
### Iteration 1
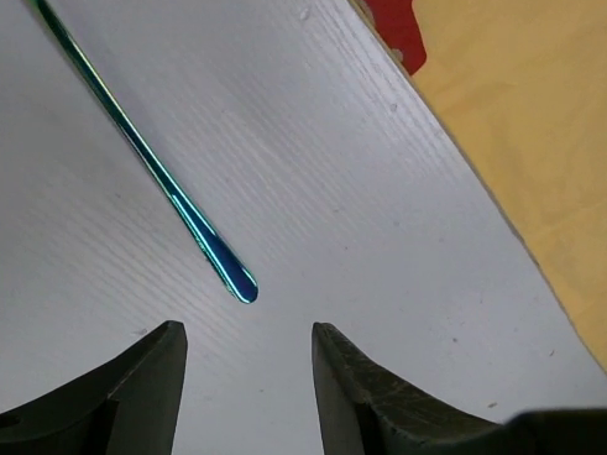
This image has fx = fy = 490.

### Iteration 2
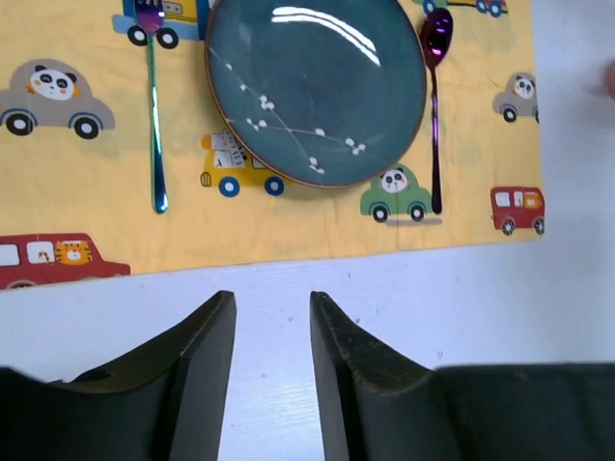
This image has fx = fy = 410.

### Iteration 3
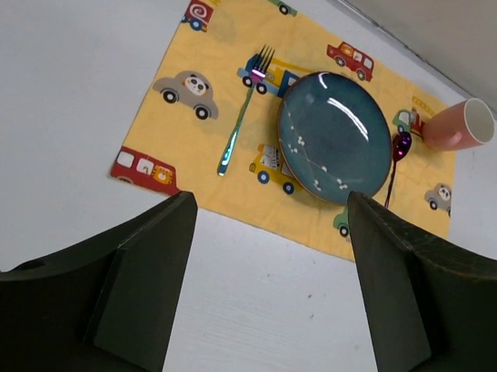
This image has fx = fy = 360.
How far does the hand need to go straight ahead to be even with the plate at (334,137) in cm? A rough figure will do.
30
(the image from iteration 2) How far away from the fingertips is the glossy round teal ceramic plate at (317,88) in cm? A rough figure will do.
29
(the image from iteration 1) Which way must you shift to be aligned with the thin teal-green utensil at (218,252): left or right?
left
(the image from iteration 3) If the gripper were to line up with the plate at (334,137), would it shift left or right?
right
